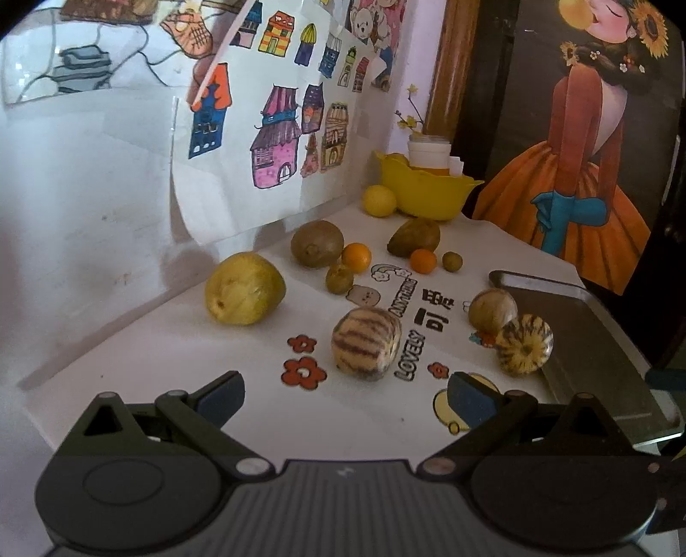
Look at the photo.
Q1. With the yellow round fruit @ 246,287 as the destination, does the lemon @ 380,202 travel closer to the camera or farther from the camera?
A1. Closer

Q2. To reach the yellow bowl @ 425,194 in this image, which way should the yellow round fruit @ 246,287 go vertically?
A2. Up

Q3. What horizontal direction, left or right, takes the yellow bowl @ 425,194 to the kiwi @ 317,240 in this picture?
A3. Left

Q4. Relative to the photo, should the lemon be pushed down or up so it arrives at the yellow round fruit @ 246,287?
A4. Down

Q5. one word, left or right: which side of the yellow round fruit @ 246,287 is the yellow bowl @ 425,194 on in the picture?
A5. Right

Q6. In terms of distance from the camera, is the yellow round fruit @ 246,287 closer or farther than the yellow bowl @ 425,194?
A6. Closer

Q7. Taking the lemon as the reference point, is the yellow round fruit @ 246,287 to the right or to the left in the picture?
A7. Left

